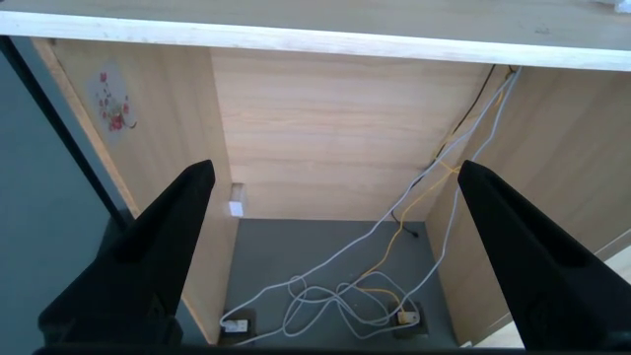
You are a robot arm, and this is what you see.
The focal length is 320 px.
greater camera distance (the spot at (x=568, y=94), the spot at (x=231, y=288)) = spot at (x=231, y=288)
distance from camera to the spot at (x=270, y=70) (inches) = 32.3
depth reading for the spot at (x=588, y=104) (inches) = 25.3
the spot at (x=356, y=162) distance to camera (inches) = 42.4
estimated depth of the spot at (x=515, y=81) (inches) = 32.5
